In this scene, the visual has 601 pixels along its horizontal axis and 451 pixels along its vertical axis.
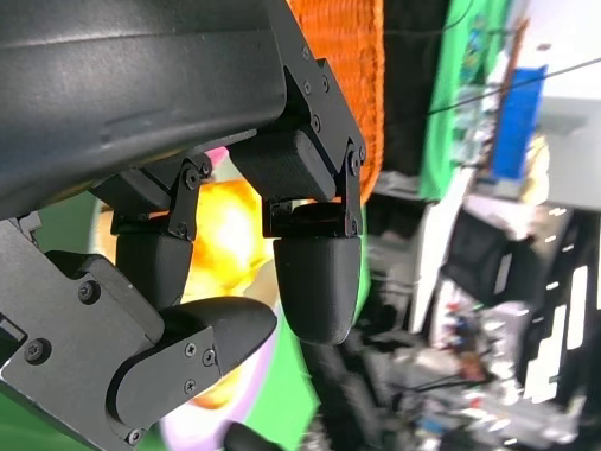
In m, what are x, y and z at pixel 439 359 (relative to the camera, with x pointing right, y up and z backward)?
(0.855, -0.823, -2.823)

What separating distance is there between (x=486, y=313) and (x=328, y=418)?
2459mm

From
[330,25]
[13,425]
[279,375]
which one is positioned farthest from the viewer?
[279,375]

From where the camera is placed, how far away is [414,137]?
3.500 ft

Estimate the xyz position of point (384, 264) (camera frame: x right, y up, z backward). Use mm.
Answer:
(278, -128, -1536)

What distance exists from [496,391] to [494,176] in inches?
73.10

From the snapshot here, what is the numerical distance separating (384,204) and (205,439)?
1399mm

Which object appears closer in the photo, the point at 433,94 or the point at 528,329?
the point at 433,94

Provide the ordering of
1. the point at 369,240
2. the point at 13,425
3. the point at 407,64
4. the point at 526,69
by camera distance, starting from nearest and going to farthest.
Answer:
the point at 13,425, the point at 407,64, the point at 526,69, the point at 369,240

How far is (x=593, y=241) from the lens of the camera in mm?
4898

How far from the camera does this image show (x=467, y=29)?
0.917 meters

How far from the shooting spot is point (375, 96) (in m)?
0.486

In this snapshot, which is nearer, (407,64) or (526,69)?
(407,64)

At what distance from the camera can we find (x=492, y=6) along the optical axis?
3.613ft

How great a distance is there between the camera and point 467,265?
210.6 centimetres

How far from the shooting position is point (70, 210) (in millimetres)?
274

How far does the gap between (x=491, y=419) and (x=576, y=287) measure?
109.02 inches

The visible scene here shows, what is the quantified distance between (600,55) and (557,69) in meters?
0.154

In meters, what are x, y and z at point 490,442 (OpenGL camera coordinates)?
(1.357, -1.548, -3.228)

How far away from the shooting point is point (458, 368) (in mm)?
2772

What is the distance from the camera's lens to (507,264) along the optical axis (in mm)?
2088

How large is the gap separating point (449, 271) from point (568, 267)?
3.587m

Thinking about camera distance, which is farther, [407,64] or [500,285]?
[500,285]
